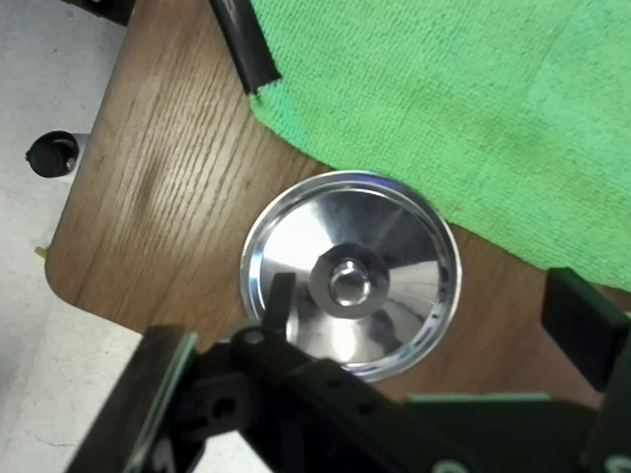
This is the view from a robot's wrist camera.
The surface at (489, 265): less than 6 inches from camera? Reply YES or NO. NO.
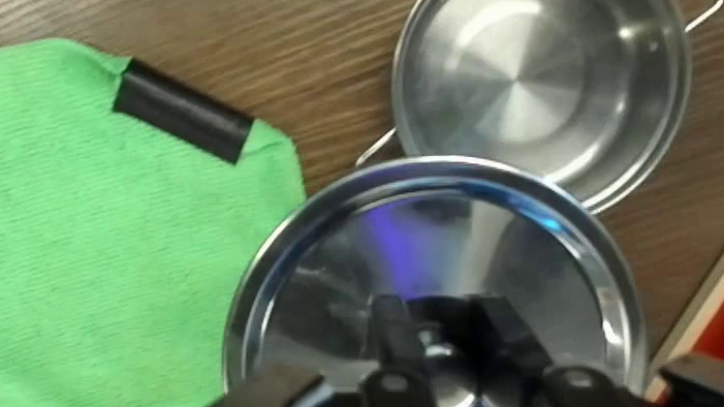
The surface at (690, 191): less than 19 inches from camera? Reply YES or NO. YES.
